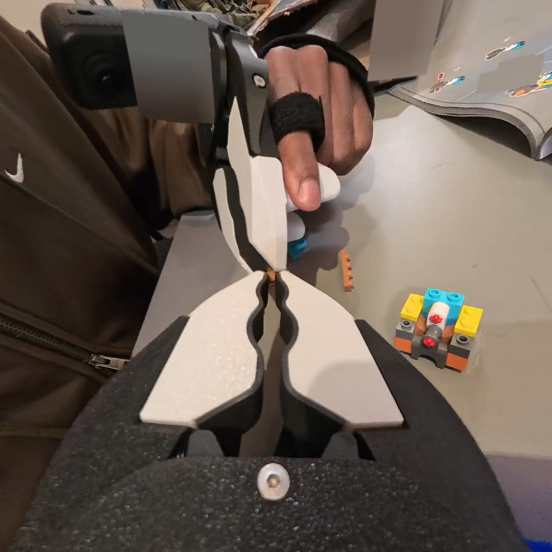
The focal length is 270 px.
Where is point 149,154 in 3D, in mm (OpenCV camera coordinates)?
(-157, -149, 343)

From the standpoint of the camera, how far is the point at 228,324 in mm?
92

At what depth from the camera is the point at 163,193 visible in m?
0.375

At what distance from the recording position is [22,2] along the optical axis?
6.446 ft

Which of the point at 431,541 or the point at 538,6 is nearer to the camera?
the point at 431,541

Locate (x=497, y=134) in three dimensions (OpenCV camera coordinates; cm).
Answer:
(16.7, -10.6, 21.4)

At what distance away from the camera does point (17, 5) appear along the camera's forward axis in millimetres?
1934

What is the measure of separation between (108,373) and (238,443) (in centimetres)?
13.8

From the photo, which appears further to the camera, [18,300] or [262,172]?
[18,300]

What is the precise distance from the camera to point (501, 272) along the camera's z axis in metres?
0.154

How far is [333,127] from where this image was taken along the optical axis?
0.576 feet

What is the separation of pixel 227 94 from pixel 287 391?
0.163 m

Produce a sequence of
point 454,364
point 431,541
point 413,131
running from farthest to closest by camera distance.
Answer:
point 413,131, point 454,364, point 431,541

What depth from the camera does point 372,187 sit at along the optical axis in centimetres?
23.8

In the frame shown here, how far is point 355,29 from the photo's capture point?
0.433 metres

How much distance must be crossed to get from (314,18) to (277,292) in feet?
1.543

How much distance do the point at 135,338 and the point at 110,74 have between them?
0.208 metres
